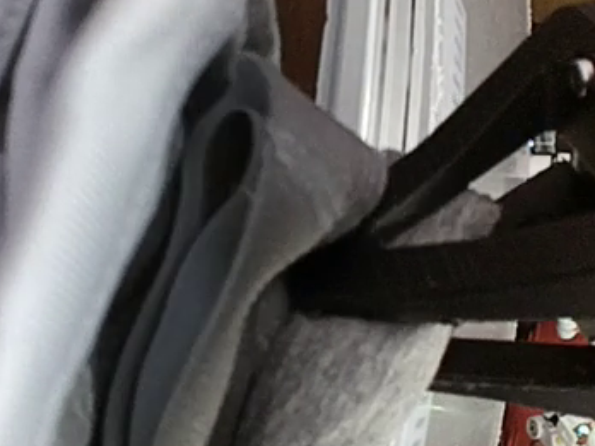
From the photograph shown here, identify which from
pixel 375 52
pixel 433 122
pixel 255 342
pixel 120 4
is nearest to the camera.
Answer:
pixel 120 4

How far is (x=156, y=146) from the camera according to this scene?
0.07 metres

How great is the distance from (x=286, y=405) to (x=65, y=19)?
0.196 feet

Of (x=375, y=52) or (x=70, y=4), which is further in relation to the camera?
(x=375, y=52)

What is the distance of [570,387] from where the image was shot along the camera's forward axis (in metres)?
0.10

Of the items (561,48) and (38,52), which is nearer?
(38,52)

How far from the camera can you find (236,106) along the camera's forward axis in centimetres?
7.1

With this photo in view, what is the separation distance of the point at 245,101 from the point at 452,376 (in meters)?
0.07

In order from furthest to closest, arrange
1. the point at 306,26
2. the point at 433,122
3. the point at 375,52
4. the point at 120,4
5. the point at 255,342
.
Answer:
the point at 433,122 > the point at 375,52 > the point at 306,26 > the point at 255,342 > the point at 120,4

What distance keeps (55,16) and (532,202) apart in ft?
0.35

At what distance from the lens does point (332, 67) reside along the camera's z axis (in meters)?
0.17

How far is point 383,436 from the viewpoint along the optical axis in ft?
0.28

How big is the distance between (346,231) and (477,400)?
392 mm

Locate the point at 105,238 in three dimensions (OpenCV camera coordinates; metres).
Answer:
(-0.021, 0.002, 0.060)

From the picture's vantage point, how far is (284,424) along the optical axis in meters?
0.08

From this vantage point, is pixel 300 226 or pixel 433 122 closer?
pixel 300 226

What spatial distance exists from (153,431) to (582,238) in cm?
6.3

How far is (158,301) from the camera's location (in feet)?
0.23

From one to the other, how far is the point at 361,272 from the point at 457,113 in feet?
0.12

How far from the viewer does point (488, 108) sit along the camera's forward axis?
0.10 metres

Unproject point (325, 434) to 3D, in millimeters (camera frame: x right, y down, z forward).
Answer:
(4, 30, 78)

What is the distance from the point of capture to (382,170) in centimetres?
9.7

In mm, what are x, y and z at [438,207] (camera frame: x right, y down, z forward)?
(25, -3, 99)
